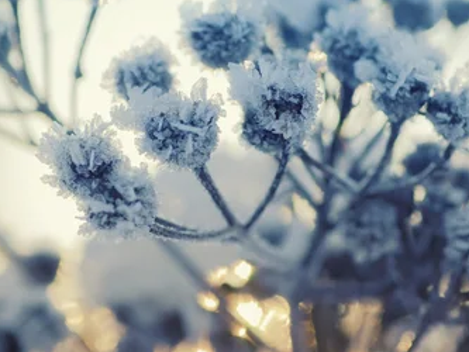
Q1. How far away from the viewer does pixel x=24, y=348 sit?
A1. Approximately 168 millimetres.

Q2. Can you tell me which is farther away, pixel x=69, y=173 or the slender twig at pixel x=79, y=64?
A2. It's the slender twig at pixel x=79, y=64.

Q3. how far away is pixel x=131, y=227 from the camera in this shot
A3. About 104 millimetres.

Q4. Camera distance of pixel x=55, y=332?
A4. It's 167 millimetres away.

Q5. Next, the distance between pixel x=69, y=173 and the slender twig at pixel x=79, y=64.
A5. I'd say 37 millimetres.

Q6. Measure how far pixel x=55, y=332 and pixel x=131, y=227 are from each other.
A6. roughly 70 millimetres

